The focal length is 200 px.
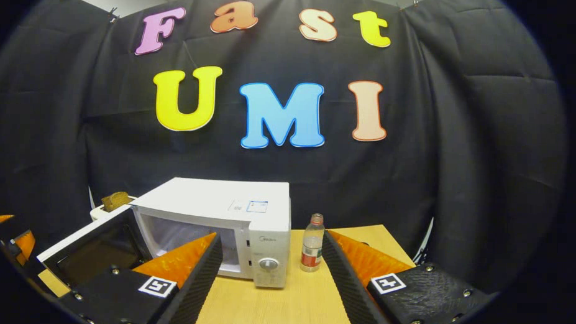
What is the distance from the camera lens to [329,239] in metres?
0.135

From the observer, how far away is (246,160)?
31.72 inches

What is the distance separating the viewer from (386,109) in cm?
78.8

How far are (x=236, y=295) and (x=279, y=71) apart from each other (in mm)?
896

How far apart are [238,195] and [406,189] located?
763 millimetres

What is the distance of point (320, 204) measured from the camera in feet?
2.770

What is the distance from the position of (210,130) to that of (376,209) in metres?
0.845

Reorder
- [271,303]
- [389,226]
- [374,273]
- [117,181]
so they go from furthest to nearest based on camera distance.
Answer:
[389,226]
[117,181]
[271,303]
[374,273]

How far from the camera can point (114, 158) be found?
664 millimetres

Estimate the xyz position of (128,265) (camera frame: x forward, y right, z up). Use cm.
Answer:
(32.8, -41.1, -32.7)

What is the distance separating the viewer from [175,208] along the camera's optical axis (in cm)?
40.2

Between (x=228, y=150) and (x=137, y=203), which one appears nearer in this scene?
(x=137, y=203)

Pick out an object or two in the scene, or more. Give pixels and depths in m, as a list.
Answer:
- microwave [243,211]: 0.426 m
- bottle [311,251]: 0.473 m

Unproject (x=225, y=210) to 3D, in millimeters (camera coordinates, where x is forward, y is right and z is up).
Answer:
(422, -138, -126)

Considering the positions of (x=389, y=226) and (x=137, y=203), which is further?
(x=389, y=226)

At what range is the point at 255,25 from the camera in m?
0.697

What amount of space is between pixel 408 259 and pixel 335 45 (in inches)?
39.12

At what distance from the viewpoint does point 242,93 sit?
0.754 meters
